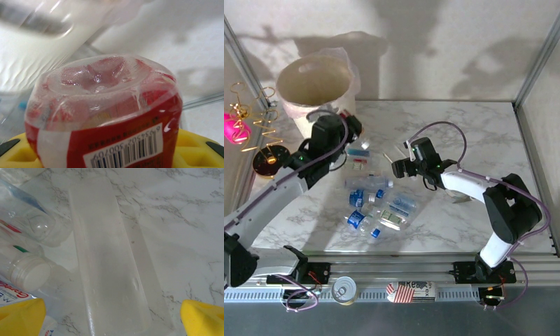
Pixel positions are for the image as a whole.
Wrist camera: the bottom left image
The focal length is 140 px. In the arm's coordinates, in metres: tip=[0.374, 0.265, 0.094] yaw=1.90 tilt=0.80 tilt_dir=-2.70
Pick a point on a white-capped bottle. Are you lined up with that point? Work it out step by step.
White-capped bottle: at (29, 273)
Going straight down, the gripper lands at: (120, 306)
Offset right in the image ≈ -0.093 m
Offset up in the image ≈ 0.031 m
Image right, in the arm's axes = (cos(yaw), sin(yaw)) = (cos(1.90), sin(1.90)) = (-0.323, 0.946)
Image up, in the arm's axes = (-sin(yaw), cos(yaw)) = (-0.946, -0.323)
Move = offset right × image right + offset up × image up = -0.093 × (-0.323, 0.946) + 0.031 × (-0.946, -0.323) = (0.001, -0.098) m
Target = tip + move = (0.374, 0.265) + (0.001, -0.098) = (0.375, 0.167) m
Distance to move = √(0.001² + (-0.098)²) = 0.098 m
Lined up (within 0.02 m)? 0.098 ≥ 0.02, so no
